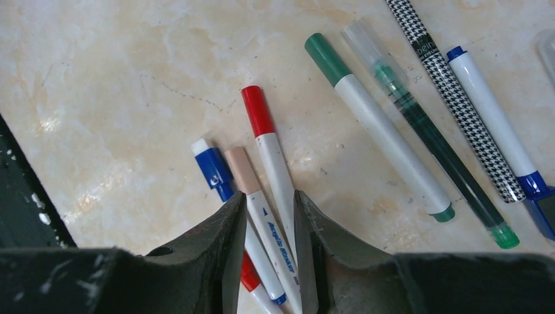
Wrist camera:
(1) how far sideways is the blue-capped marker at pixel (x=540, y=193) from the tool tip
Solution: 5.1 inches to the right
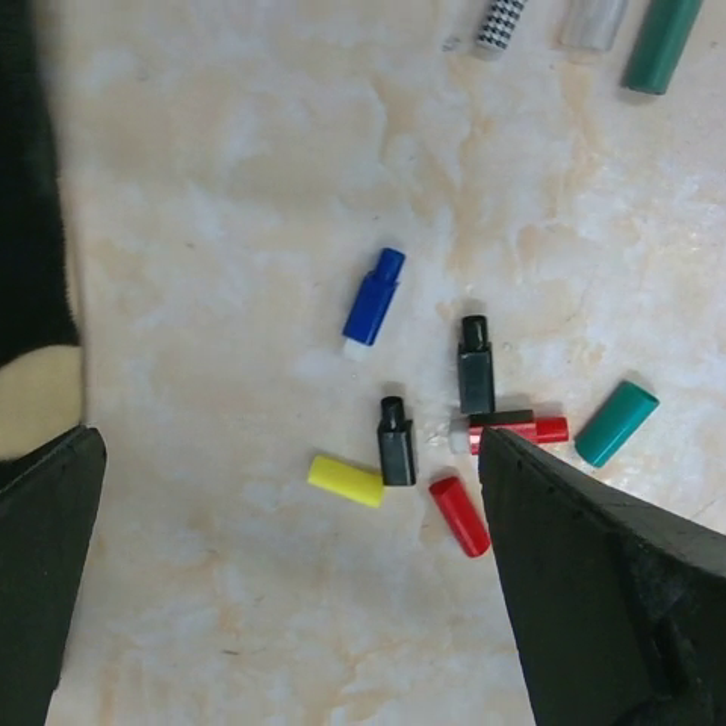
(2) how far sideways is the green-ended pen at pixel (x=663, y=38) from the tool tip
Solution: 4.2 inches to the right
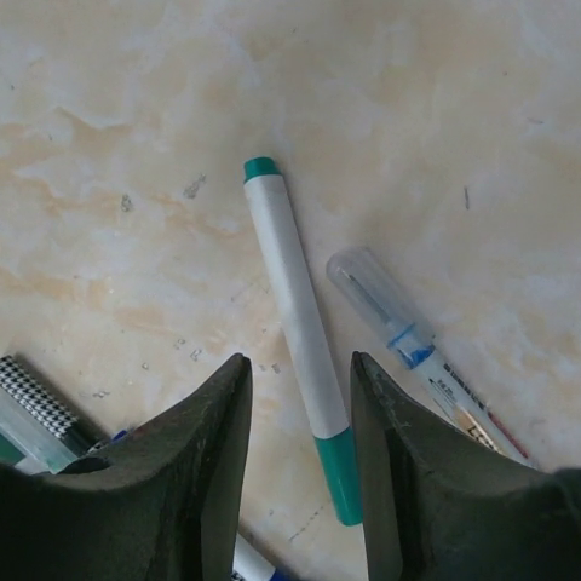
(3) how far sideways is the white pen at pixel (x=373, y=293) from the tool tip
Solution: 0.9 inches to the right
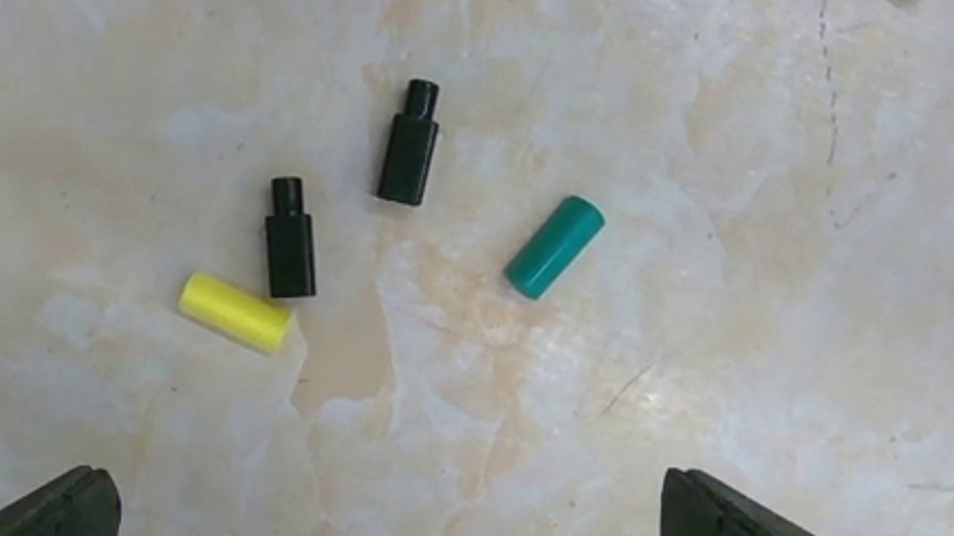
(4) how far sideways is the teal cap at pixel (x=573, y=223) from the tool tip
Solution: 2.1 inches to the right
